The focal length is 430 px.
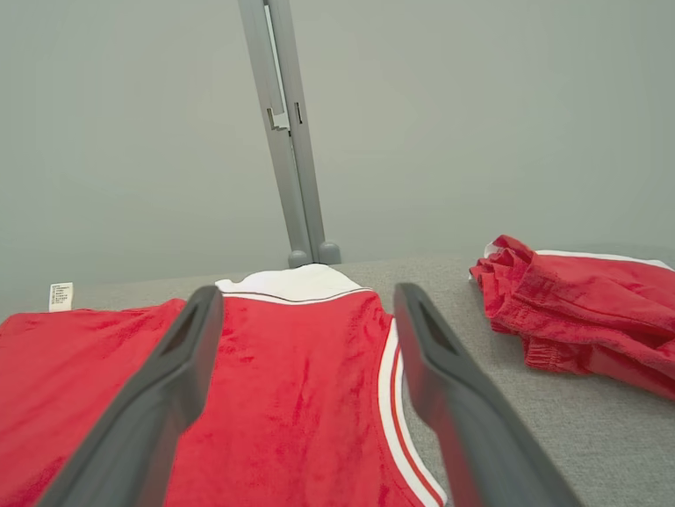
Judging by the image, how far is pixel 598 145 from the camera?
0.727 m

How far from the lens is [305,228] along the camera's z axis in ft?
2.625

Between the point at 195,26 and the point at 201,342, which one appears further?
the point at 195,26

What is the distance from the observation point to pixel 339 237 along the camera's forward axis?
81.5 centimetres

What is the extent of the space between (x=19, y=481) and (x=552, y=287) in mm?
354

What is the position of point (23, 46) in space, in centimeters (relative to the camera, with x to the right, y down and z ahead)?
(-51.7, -34.4, 65.5)

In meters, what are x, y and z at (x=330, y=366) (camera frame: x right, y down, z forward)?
(-0.005, 0.080, 0.303)

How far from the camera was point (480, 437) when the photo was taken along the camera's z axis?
71mm

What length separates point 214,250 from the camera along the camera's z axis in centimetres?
81.8

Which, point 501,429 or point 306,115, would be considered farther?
point 306,115

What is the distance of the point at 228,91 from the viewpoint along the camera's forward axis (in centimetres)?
69.1

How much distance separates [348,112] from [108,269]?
0.567 metres

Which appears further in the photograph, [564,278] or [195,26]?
[195,26]

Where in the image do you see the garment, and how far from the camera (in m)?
(276, 440), 0.260 m

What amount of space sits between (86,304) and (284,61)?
46.3cm

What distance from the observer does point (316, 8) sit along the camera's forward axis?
0.646 metres

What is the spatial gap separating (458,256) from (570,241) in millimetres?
436

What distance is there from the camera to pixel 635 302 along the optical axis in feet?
0.878
